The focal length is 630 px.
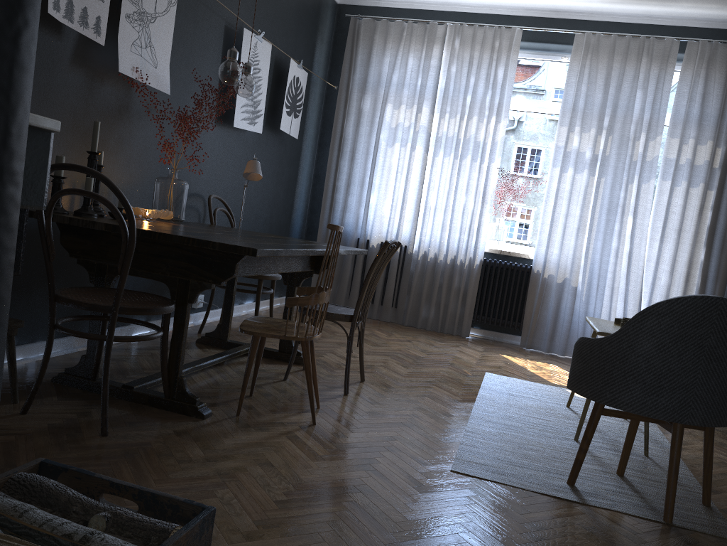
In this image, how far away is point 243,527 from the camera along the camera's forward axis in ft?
5.67

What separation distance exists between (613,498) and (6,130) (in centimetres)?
241

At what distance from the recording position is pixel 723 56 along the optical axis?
514cm

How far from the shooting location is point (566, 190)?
5498 mm

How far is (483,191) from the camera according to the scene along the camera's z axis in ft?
18.5

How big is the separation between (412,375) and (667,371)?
6.26 feet

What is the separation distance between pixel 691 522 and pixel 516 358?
9.32ft

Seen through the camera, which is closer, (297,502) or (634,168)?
(297,502)

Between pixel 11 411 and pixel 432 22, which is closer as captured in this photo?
pixel 11 411

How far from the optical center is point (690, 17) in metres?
5.28

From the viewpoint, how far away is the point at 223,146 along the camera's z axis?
4435 mm

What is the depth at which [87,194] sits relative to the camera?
6.96 feet

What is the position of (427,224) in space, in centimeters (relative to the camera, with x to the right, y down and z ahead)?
(58, -54, 578)

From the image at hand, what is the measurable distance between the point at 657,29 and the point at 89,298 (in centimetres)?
519

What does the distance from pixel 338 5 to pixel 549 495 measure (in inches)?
206

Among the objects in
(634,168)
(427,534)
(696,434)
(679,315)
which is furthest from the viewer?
(634,168)

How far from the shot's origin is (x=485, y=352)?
5.10m

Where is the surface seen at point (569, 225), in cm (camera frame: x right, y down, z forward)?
(179, -50, 546)

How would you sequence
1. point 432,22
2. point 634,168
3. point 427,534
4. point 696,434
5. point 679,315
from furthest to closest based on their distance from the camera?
1. point 432,22
2. point 634,168
3. point 696,434
4. point 679,315
5. point 427,534

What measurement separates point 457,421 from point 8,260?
9.00 feet

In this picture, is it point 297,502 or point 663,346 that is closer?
point 297,502

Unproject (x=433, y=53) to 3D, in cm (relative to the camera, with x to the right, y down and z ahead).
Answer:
(64, -210, 576)

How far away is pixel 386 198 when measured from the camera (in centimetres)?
593
